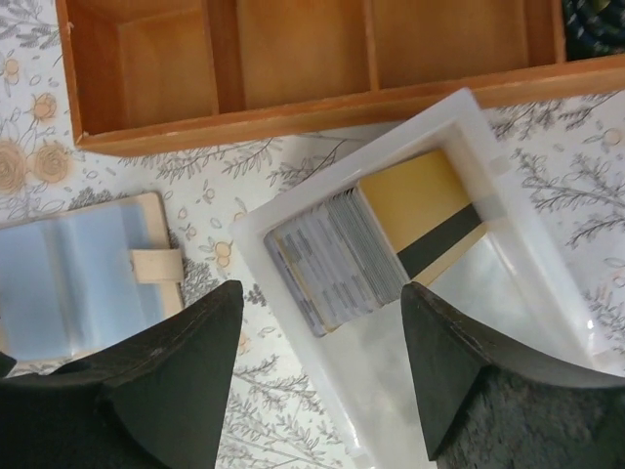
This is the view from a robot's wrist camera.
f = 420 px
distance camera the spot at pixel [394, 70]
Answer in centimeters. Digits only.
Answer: 24.7
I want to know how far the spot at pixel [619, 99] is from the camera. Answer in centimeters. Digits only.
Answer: 22.6
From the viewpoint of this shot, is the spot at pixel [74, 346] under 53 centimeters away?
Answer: yes
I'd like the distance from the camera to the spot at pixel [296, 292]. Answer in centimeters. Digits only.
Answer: 19.2
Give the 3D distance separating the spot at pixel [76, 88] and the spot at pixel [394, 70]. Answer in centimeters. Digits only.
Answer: 18.1
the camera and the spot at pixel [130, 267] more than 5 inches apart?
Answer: yes
